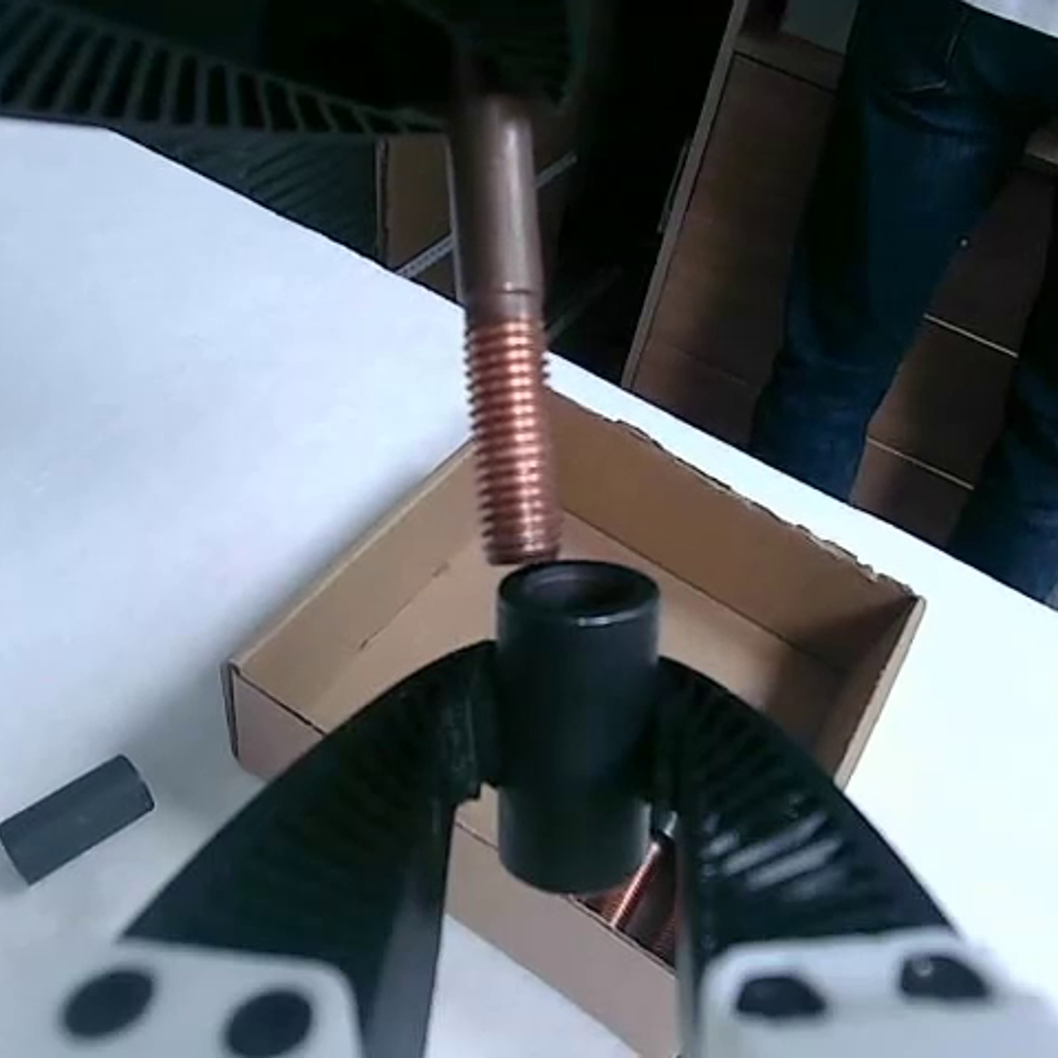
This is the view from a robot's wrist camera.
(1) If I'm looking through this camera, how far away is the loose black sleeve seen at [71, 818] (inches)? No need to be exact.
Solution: Approx. 10 in
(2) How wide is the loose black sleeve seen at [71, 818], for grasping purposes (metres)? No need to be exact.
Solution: Approx. 0.02 m
